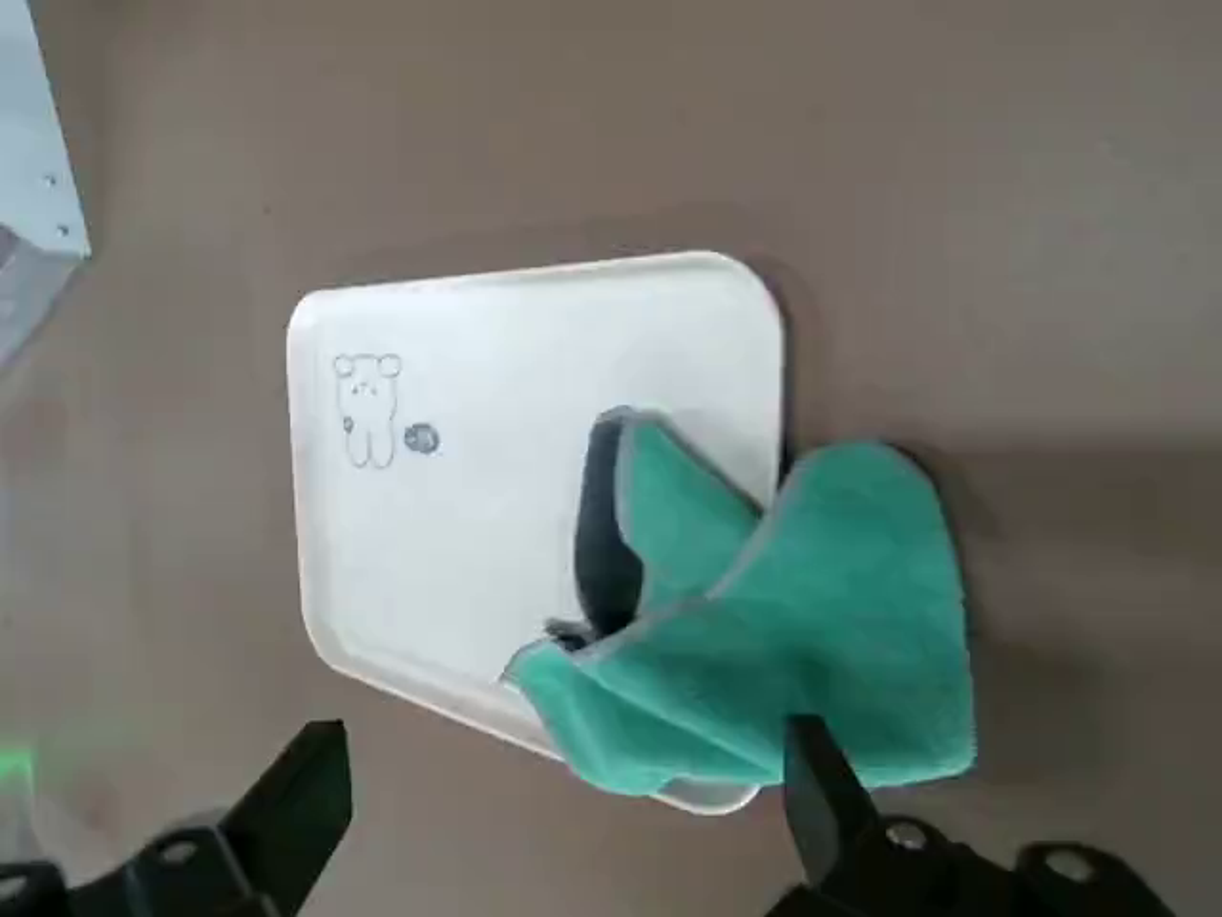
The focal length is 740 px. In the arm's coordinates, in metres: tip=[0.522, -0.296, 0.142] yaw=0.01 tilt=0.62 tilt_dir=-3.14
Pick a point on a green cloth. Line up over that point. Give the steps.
Green cloth: at (783, 614)
Spot straight below the gripper: (782, 595)
Offset right in the picture ≈ 0.001 m
Offset up in the picture ≈ -0.006 m
Picture right, in the arm's axes = (cos(yaw), sin(yaw)) = (cos(0.01), sin(0.01)) = (1.000, 0.010)
Picture up, in the arm's axes = (-sin(yaw), cos(yaw)) = (-0.010, 1.000)
Move = offset right * picture right + offset up * picture up = 0.001 * (1.000, 0.010) + (-0.006) * (-0.010, 1.000) = (0.001, -0.006) m
Target = tip + move = (0.522, -0.296) + (0.001, -0.006) = (0.523, -0.302) m
Length of the move = sqrt(0.001^2 + (-0.006)^2) = 0.006 m
Lined up already (within 0.02 m)? 0.006 < 0.02, so yes
